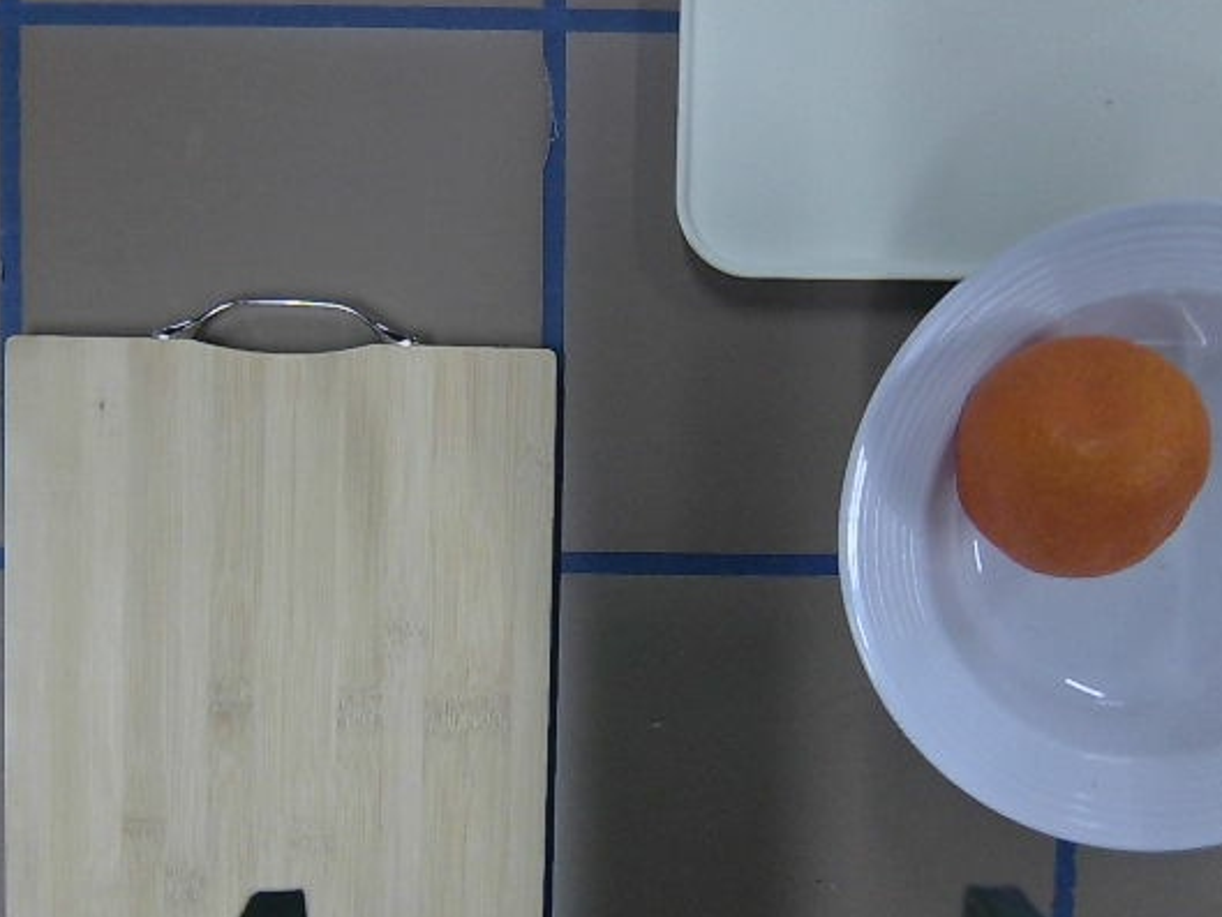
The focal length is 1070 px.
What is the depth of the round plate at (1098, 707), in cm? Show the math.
True size ≈ 24.6 cm
Edge pixels: (1056, 227), (1056, 835)
Size in the image = 835 − 227 = 608 px
Depth = focal length × true size / size in the image = 1070 × 24.6 / 608 = 43.3 cm
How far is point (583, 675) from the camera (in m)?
0.49
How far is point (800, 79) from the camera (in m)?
0.47
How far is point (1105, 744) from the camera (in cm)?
47.0
